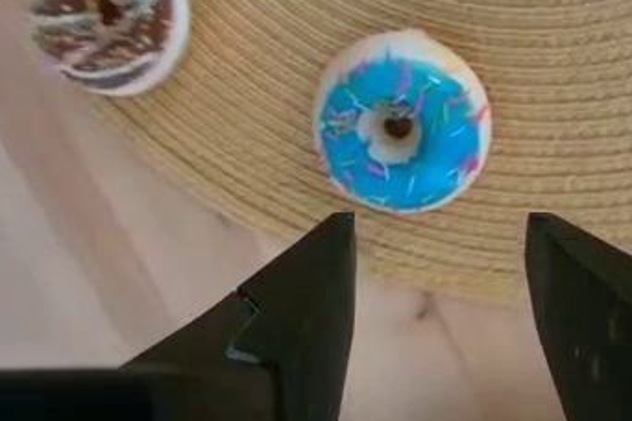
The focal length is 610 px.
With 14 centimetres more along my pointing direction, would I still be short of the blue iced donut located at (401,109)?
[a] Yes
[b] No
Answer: b
